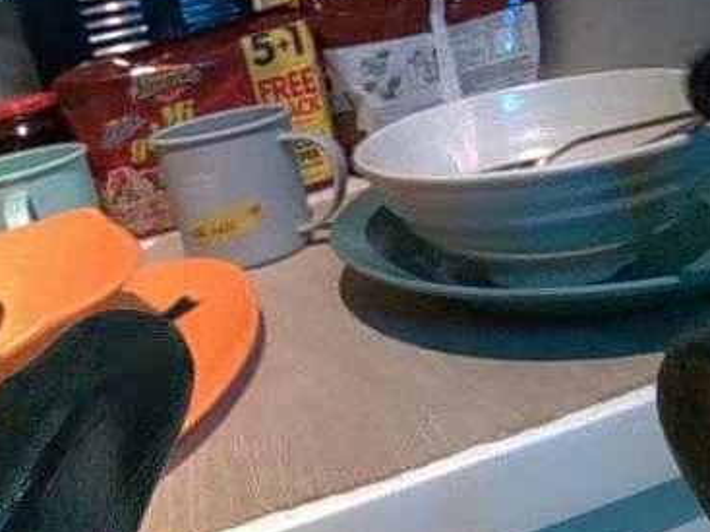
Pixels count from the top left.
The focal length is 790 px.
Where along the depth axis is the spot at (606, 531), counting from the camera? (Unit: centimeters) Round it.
29 centimeters
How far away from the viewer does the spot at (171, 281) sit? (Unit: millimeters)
414 millimeters
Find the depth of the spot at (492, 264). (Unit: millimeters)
306 millimeters
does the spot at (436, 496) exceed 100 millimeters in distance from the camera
Yes
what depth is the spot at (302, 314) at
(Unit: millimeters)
369 millimeters
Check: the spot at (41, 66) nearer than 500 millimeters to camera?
No
